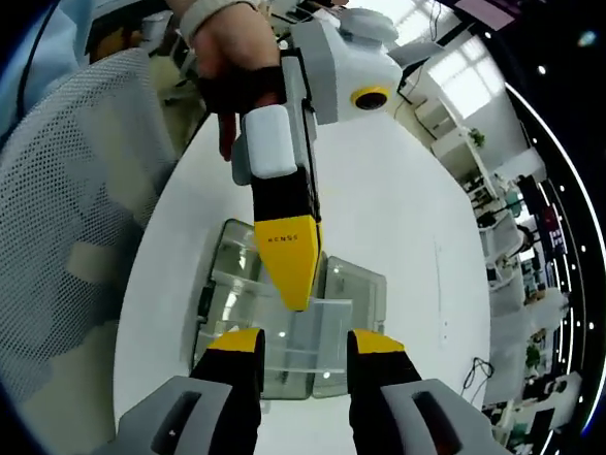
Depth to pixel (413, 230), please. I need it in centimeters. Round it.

45 cm

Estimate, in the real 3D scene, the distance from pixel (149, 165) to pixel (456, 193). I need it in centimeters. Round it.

107 cm

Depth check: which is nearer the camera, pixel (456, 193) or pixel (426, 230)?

Pixel (426, 230)

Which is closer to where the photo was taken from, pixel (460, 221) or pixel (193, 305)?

Pixel (193, 305)

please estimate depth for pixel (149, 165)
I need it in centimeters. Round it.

19 cm

